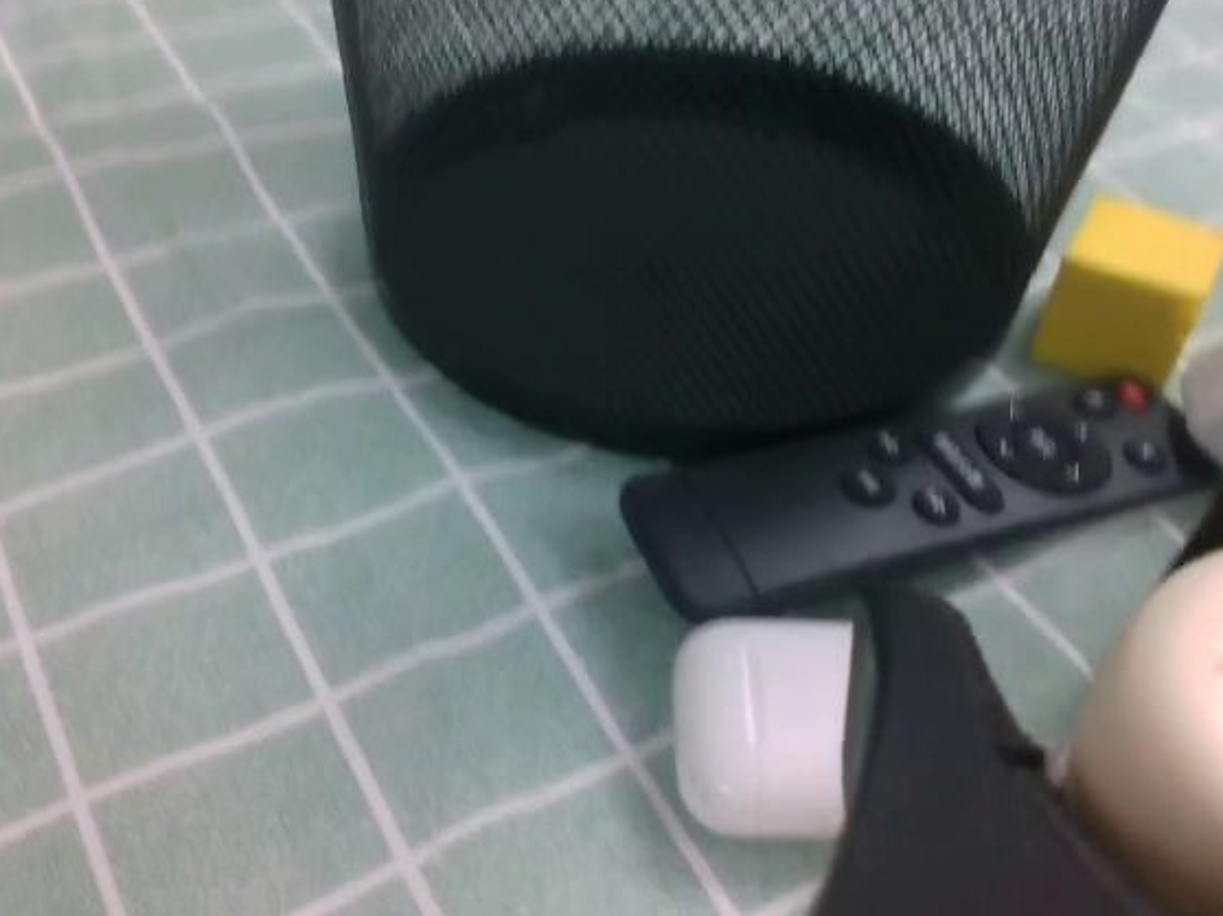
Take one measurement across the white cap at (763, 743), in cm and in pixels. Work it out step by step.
Actual size ≈ 4.1 cm
Endpoints: (763, 621), (763, 838)
Apparent size = 838 − 621 = 217 px
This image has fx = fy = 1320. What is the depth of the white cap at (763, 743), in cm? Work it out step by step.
Depth = focal length × actual size ÷ apparent size = 1320 × 4.1 ÷ 217 = 24.9 cm
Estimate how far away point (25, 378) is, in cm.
32.5
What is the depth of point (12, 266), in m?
0.35
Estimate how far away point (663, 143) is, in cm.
25.0
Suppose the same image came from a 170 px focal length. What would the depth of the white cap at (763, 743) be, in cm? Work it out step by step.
Depth = focal length × actual size ÷ apparent size = 170 × 4.1 ÷ 217 = 3.2 cm
